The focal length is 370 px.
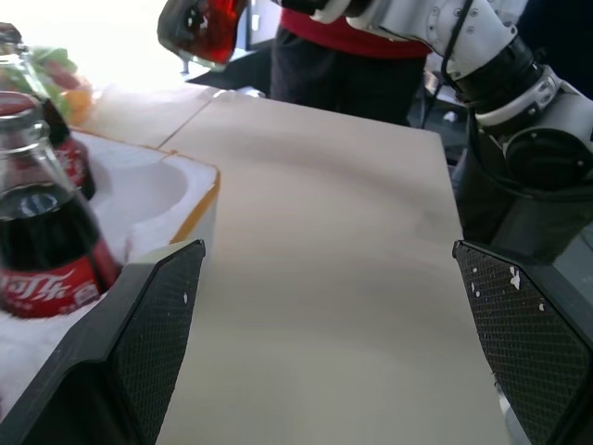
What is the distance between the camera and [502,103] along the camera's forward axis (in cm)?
30.9

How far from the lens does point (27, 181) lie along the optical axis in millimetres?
160

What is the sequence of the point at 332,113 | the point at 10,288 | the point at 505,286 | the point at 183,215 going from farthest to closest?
the point at 332,113
the point at 183,215
the point at 10,288
the point at 505,286

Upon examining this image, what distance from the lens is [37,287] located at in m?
0.17

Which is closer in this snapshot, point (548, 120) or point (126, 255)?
point (126, 255)

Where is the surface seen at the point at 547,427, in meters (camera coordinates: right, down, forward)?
(0.046, 0.037, 0.066)

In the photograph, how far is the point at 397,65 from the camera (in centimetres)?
80.7

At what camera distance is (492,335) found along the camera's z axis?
85 millimetres

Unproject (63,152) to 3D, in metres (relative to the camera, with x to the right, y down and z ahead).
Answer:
(-0.160, -0.049, 0.248)

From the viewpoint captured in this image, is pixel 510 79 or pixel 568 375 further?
pixel 510 79

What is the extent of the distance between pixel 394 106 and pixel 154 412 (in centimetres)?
88.4

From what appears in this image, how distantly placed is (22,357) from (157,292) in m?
0.14

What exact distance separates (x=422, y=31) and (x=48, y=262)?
0.31 m

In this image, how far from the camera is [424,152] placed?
1.986ft

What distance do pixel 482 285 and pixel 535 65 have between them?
29.6 cm

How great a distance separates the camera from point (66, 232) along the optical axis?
17.2cm

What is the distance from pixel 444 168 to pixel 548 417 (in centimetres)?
54.9

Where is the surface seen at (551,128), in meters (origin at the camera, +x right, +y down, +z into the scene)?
(0.212, -0.080, 0.298)

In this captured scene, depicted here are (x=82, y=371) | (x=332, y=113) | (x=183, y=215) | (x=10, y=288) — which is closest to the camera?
(x=82, y=371)

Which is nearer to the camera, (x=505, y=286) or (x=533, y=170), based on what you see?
(x=505, y=286)

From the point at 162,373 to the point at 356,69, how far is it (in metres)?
0.85

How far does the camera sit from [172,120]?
22.03 inches

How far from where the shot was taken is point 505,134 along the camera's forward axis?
0.32 meters
